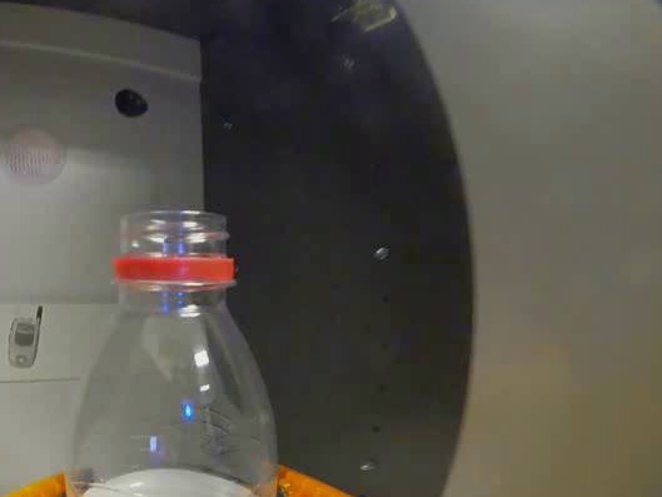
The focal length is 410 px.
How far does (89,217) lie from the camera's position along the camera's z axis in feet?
0.937

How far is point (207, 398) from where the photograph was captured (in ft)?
0.279

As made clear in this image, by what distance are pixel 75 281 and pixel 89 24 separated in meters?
0.323

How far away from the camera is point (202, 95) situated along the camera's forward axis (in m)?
0.402

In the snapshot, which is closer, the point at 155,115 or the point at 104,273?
the point at 104,273

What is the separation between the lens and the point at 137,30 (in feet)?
1.175

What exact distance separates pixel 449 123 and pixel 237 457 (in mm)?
221

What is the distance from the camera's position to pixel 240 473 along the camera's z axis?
3.40 inches

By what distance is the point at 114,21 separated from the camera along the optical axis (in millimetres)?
338

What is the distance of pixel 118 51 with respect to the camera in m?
0.336

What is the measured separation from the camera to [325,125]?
11.50 inches

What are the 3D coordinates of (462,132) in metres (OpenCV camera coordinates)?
(0.082, -0.074, 0.218)

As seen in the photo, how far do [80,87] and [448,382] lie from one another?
40.4 cm

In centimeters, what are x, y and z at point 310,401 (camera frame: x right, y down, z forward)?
(-0.8, 12.6, 27.8)

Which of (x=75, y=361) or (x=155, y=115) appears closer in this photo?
(x=75, y=361)

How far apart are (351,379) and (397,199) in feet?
0.443

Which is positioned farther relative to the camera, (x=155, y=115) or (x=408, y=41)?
(x=155, y=115)
